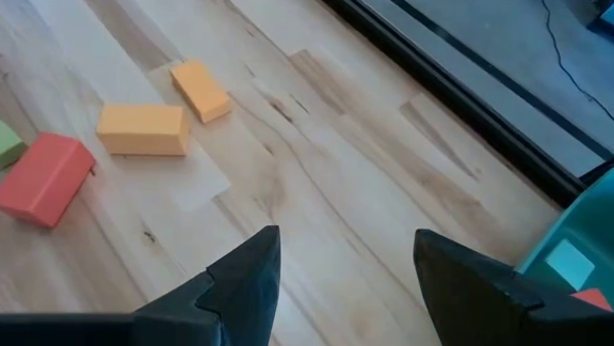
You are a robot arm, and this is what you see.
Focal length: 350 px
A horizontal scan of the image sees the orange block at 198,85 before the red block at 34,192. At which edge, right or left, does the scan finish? left
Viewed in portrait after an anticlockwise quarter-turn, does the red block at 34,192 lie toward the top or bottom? bottom
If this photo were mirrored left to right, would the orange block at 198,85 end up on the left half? no
